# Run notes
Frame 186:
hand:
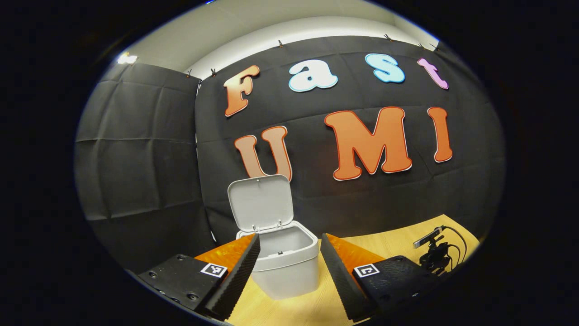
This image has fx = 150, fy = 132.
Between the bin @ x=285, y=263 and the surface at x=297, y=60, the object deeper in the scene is the surface at x=297, y=60.
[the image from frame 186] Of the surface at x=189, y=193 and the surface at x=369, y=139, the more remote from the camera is the surface at x=189, y=193.
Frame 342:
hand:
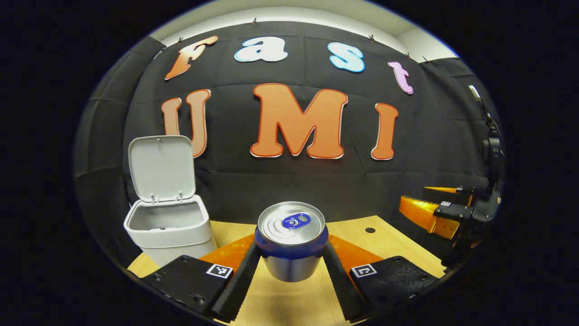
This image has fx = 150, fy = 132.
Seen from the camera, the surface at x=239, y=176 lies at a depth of 58 cm.
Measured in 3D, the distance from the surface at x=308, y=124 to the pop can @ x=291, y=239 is 52 cm.
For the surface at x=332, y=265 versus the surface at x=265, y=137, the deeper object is the surface at x=265, y=137.
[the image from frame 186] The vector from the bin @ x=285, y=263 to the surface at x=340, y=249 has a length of 29 cm.
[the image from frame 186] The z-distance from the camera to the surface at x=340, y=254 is 9 cm.
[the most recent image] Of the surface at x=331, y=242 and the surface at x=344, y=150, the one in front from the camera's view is the surface at x=331, y=242.
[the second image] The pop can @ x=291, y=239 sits 9 cm from the camera.
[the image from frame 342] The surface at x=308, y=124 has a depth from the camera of 54 cm.
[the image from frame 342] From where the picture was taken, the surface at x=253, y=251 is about 10 cm away.
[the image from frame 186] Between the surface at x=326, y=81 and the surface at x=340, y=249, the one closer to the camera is the surface at x=340, y=249.
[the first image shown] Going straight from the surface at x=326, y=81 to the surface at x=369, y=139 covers 38 cm.
